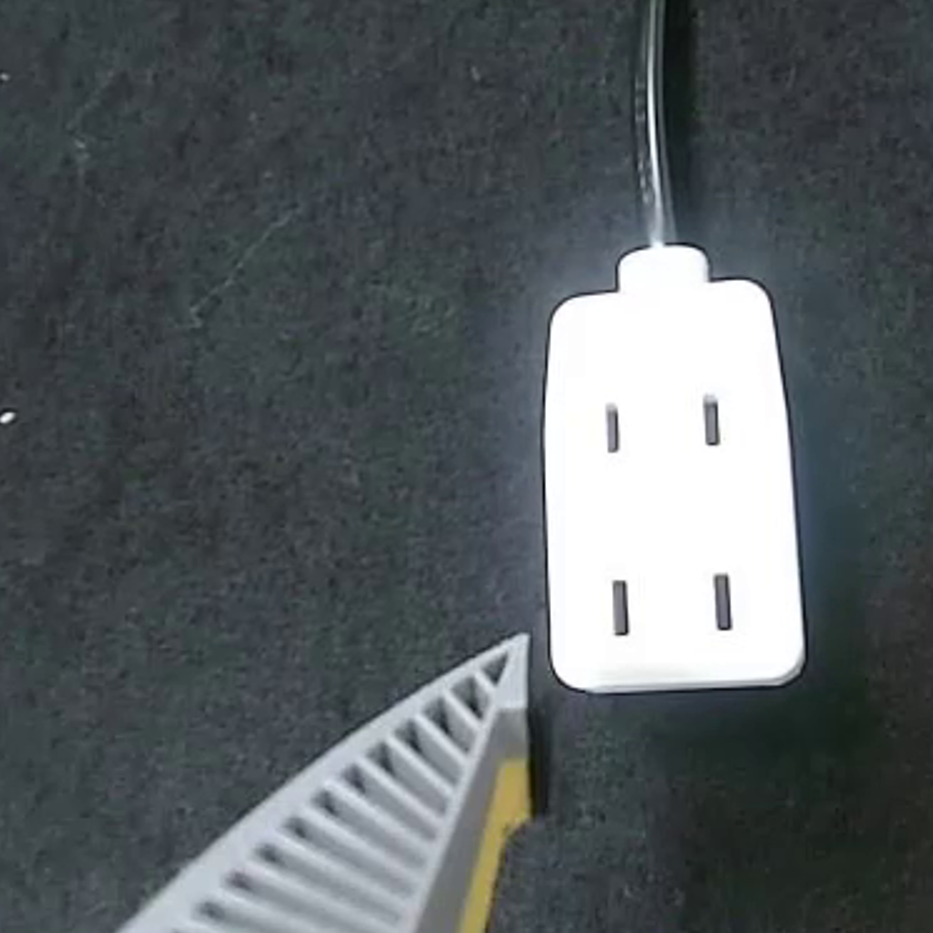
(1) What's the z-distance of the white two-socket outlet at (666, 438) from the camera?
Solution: 133 millimeters.
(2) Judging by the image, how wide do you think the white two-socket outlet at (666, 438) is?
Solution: 28 millimeters.
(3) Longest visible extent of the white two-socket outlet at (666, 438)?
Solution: 56 millimeters.
